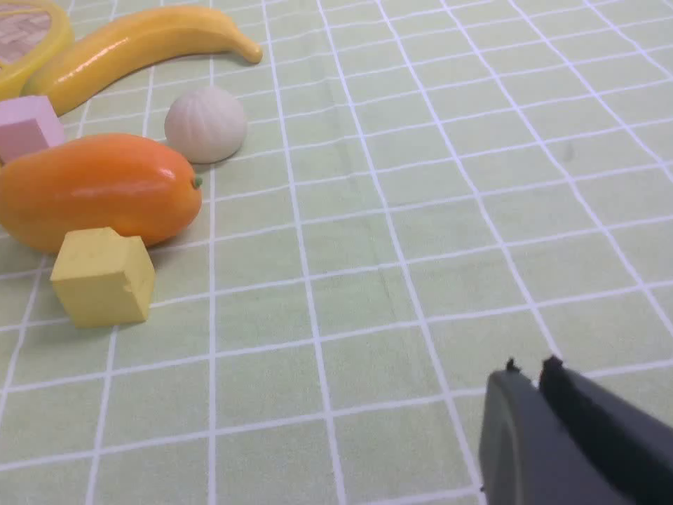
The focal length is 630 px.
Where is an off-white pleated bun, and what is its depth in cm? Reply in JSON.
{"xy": [205, 123], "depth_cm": 39.0}
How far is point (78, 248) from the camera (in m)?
0.32
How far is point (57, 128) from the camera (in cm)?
45.0
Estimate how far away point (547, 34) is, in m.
0.46
